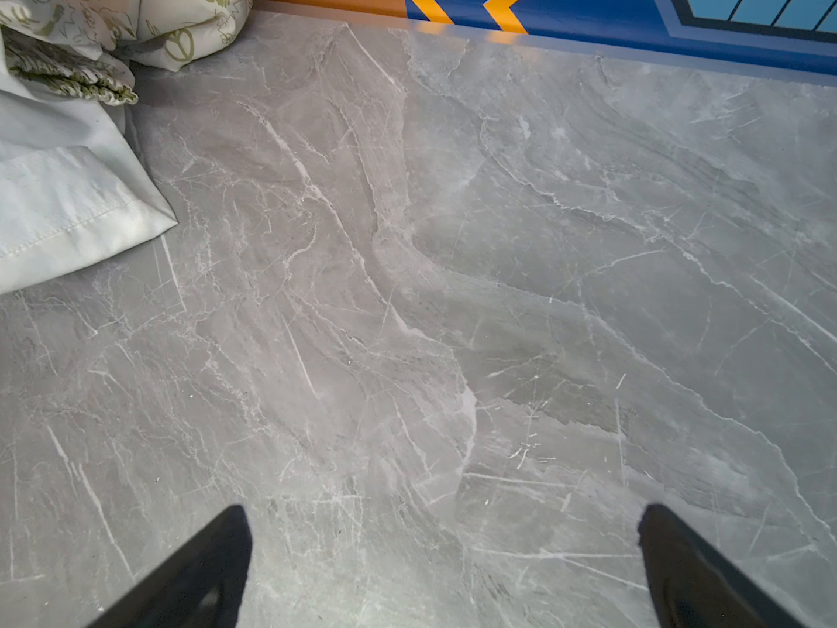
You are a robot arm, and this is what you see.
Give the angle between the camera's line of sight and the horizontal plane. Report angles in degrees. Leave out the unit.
68
